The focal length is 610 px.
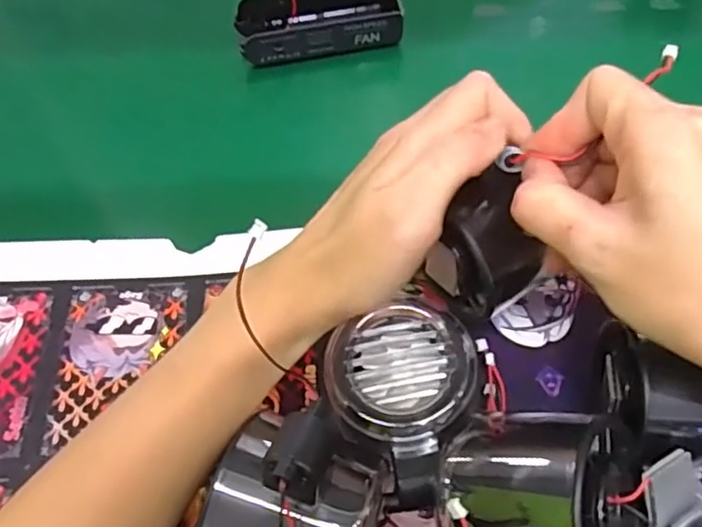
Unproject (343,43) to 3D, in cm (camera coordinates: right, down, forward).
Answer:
(-0.5, -14.5, 39.8)

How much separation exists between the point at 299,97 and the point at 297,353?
252 mm

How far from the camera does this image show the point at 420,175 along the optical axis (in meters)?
0.199

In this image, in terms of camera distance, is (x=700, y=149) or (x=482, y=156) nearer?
(x=700, y=149)

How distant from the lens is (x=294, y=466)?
187 millimetres

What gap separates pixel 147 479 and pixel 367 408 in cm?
7.7

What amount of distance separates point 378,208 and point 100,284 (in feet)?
0.584

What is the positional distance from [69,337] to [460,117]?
211 mm

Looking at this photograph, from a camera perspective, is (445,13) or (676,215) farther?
(445,13)

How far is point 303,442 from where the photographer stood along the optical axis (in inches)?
7.69

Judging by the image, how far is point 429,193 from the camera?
0.658 ft

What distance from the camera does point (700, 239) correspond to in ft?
0.554

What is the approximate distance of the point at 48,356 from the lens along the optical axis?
0.960ft

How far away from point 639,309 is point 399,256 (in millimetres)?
77

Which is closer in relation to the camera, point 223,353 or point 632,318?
point 632,318

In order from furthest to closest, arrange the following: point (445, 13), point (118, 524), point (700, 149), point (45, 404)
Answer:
point (445, 13)
point (45, 404)
point (118, 524)
point (700, 149)

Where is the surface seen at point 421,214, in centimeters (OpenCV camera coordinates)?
(2.3, -1.6, 20.1)

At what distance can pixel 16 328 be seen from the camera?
29.9 centimetres

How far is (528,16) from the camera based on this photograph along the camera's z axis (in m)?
0.424

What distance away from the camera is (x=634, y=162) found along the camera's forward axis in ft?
0.576

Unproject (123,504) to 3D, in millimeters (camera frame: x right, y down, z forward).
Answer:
(-73, 77, 198)

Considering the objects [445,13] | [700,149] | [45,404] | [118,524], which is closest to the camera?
[700,149]
